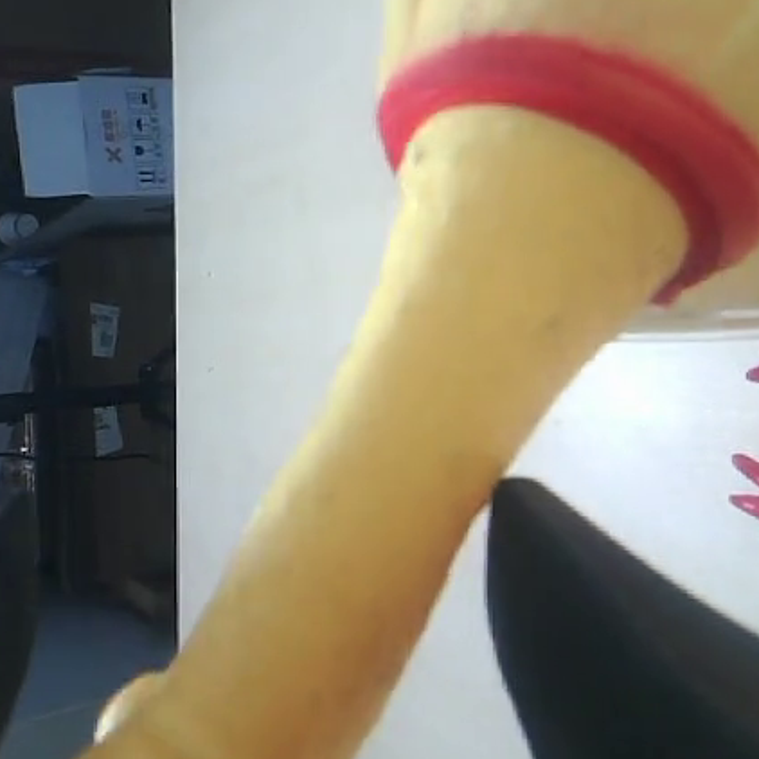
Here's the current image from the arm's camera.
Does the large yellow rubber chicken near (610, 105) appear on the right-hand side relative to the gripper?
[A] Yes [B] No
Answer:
[A]
